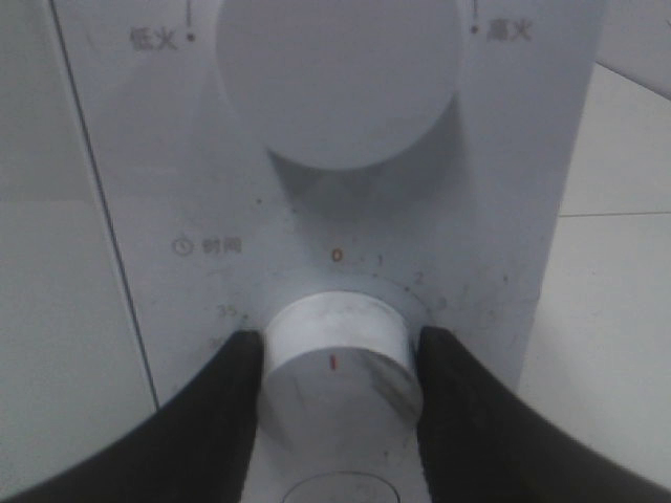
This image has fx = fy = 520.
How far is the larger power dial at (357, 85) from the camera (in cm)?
7.9
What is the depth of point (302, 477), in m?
0.151
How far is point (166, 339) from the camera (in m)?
0.125
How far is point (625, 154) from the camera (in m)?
0.516
